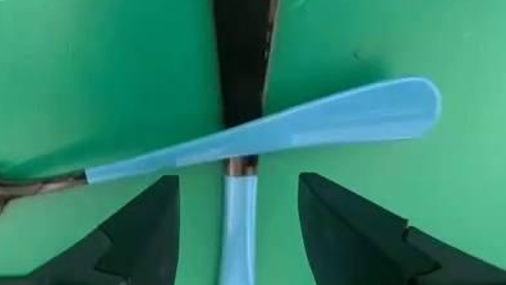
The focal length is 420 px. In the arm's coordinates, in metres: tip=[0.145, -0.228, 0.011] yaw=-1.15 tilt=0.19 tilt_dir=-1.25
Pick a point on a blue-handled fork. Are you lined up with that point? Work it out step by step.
Blue-handled fork: at (170, 150)
Spot straight below the gripper: (225, 171)
Error right in the image ≈ -0.016 m
Error up in the image ≈ 0.008 m
Image right, in the arm's axes = (cos(yaw), sin(yaw)) = (cos(-1.15), sin(-1.15)) = (0.408, -0.913)
Image up, in the arm's axes = (-sin(yaw), cos(yaw)) = (0.913, 0.408)
Move = error right × image right + error up × image up = -0.016 × (0.408, -0.913) + 0.008 × (0.913, 0.408) = (0.001, 0.018) m
New position = tip + move = (0.145, -0.228) + (0.001, 0.018) = (0.146, -0.210) m
Length of the move = √(0.001² + 0.018²) = 0.018 m
Lined up (within 0.02 m)? 0.018 < 0.02, so yes
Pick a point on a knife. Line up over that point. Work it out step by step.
Knife: at (238, 30)
Spot straight below the gripper: (225, 171)
Error right in the image ≈ 0.003 m
Error up in the image ≈ 0.041 m
Image right, in the arm's axes = (cos(yaw), sin(yaw)) = (cos(-1.15), sin(-1.15)) = (0.408, -0.913)
Image up, in the arm's axes = (-sin(yaw), cos(yaw)) = (0.913, 0.408)
Move = error right × image right + error up × image up = 0.003 × (0.408, -0.913) + 0.041 × (0.913, 0.408) = (0.039, 0.014) m
New position = tip + move = (0.145, -0.228) + (0.039, 0.014) = (0.184, -0.214) m
Length of the move = √(0.039² + 0.014²) = 0.041 m
Already lined up (within 0.02 m)? 0.041 ≥ 0.02, so no
